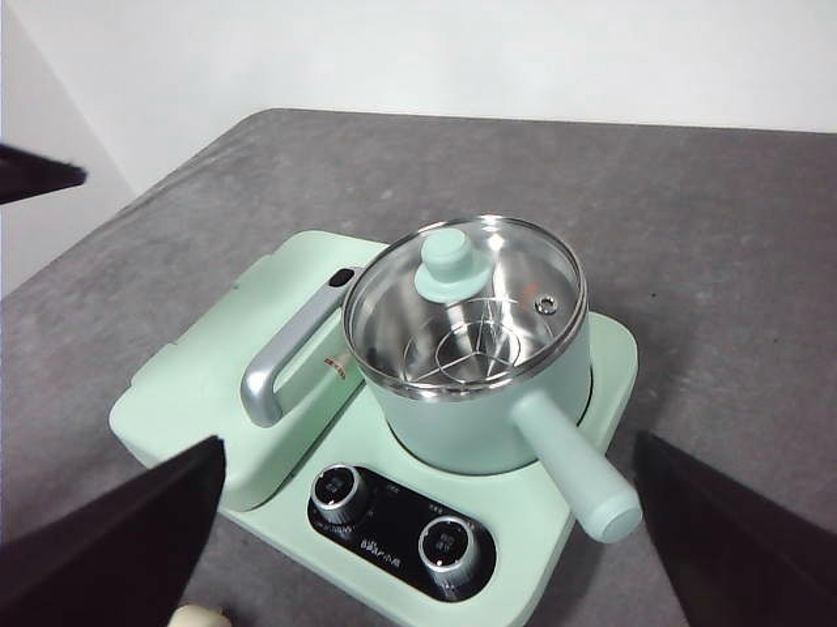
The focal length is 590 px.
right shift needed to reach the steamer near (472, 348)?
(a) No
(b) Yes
b

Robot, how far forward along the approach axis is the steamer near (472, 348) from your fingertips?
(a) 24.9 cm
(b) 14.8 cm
a

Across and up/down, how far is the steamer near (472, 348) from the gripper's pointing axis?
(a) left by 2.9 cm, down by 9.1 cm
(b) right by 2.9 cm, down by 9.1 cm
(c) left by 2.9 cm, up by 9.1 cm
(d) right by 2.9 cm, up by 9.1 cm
b

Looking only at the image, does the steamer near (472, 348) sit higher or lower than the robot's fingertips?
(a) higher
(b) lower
a

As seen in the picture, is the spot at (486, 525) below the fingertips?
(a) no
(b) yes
b

